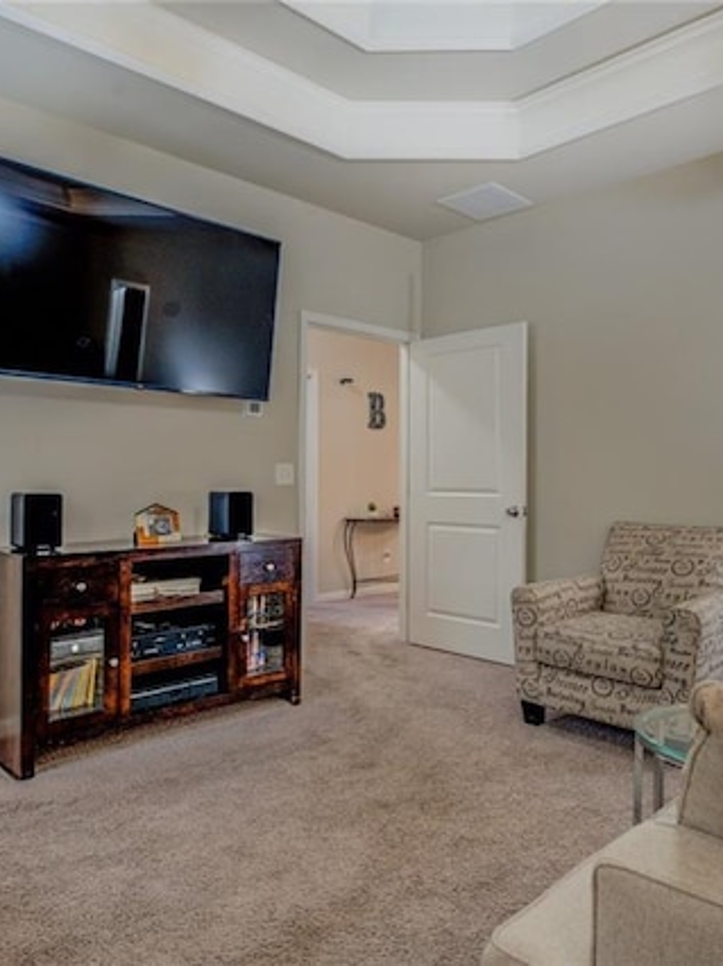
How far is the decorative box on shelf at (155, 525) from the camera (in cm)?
334.9
